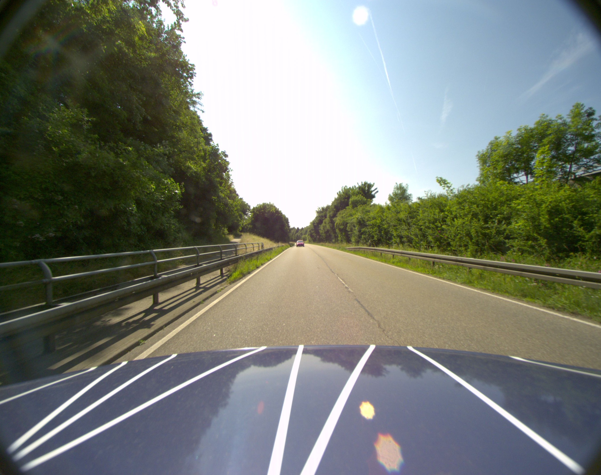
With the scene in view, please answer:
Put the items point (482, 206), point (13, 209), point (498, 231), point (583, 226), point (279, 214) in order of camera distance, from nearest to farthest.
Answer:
point (13, 209) → point (583, 226) → point (498, 231) → point (482, 206) → point (279, 214)

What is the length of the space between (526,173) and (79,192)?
19160mm

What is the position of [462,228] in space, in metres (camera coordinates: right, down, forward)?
(8.15, -0.56, 10.71)

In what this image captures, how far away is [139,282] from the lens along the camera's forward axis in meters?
7.39

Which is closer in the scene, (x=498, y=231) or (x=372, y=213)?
(x=498, y=231)

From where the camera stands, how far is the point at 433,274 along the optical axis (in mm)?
8358

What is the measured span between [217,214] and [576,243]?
72.2 feet

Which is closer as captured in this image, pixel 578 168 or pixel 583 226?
pixel 583 226

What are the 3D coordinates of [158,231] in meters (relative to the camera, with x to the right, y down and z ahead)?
(-7.93, -0.45, 11.69)

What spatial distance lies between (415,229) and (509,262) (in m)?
7.44

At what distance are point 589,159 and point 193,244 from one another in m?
22.8

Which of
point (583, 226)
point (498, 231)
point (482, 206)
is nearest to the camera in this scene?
point (583, 226)

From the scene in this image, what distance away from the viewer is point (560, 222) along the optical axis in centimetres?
709

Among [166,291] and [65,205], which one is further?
[65,205]

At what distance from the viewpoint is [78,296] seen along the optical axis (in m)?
5.54

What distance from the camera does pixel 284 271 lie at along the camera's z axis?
10445mm

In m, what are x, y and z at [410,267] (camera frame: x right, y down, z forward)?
(5.27, 1.32, 10.25)

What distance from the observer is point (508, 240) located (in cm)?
893

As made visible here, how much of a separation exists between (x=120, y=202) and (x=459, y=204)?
15.0 meters

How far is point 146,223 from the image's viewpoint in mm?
10592

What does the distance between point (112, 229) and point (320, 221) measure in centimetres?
5950

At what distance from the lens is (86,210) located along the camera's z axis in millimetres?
5715

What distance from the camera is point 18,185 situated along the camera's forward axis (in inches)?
196
